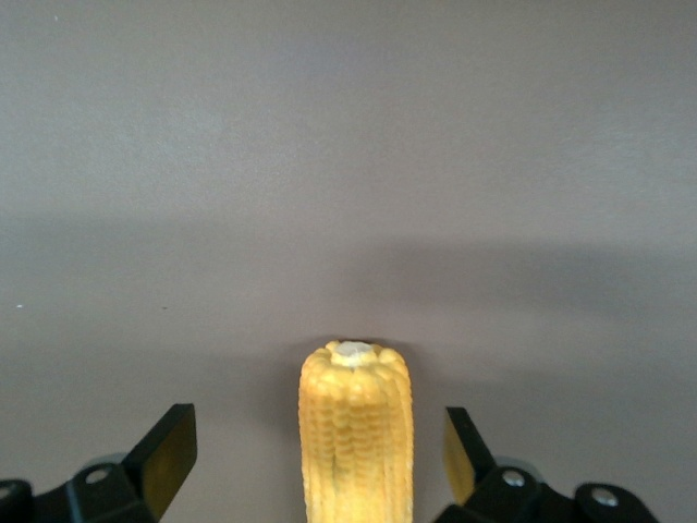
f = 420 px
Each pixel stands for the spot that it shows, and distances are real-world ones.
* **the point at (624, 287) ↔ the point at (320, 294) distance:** 6 inches
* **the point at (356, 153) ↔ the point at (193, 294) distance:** 4 inches
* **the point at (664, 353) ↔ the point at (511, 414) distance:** 3 inches
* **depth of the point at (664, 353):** 8 inches
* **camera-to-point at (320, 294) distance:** 8 inches
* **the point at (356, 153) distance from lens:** 8 inches
